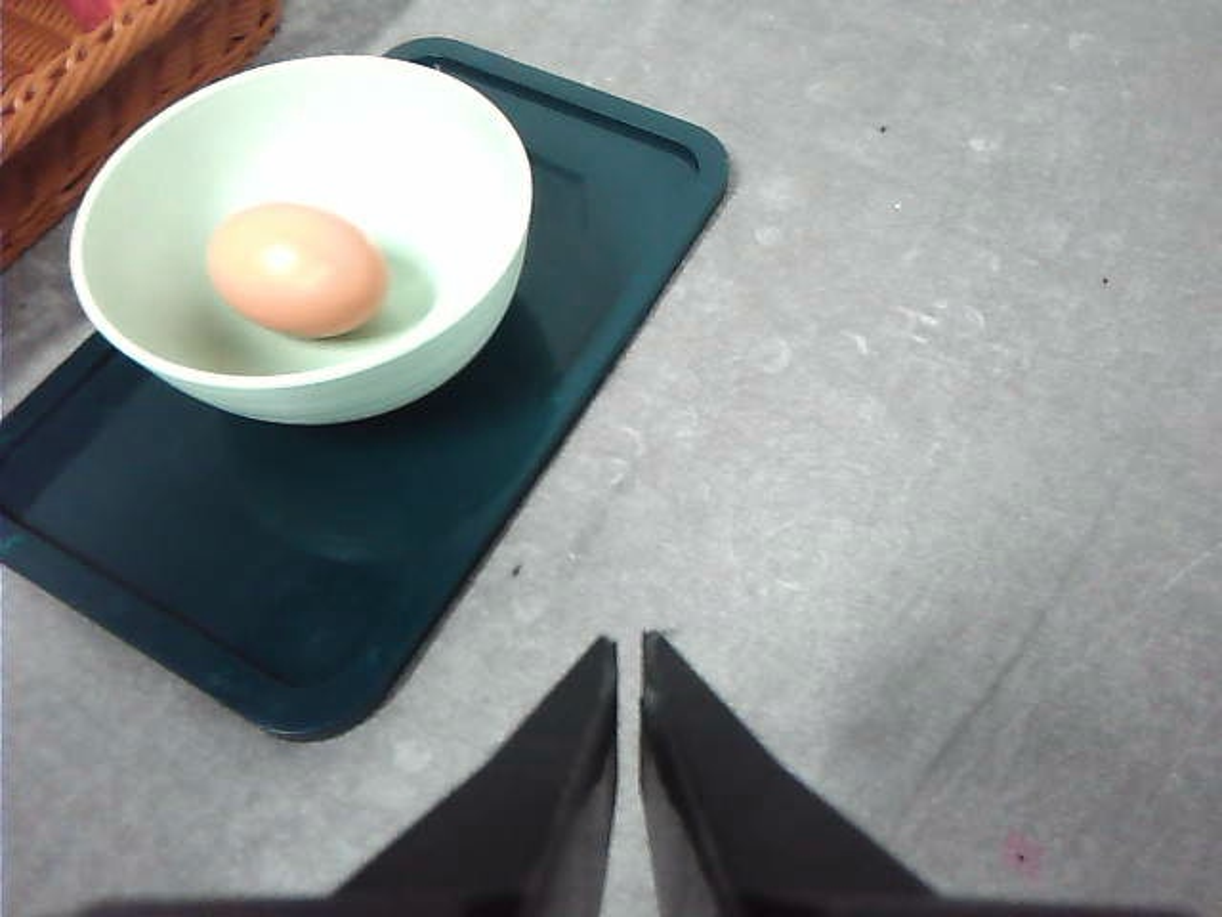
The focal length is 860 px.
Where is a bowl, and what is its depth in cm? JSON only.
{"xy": [379, 142], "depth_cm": 29.6}
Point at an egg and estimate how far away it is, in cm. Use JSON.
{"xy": [291, 266], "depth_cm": 26.4}
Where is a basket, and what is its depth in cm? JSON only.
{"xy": [83, 90], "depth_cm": 28.2}
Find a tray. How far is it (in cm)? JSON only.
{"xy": [277, 562], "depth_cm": 26.2}
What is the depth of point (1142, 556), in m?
0.265
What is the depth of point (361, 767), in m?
0.237
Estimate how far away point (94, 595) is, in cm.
25.4
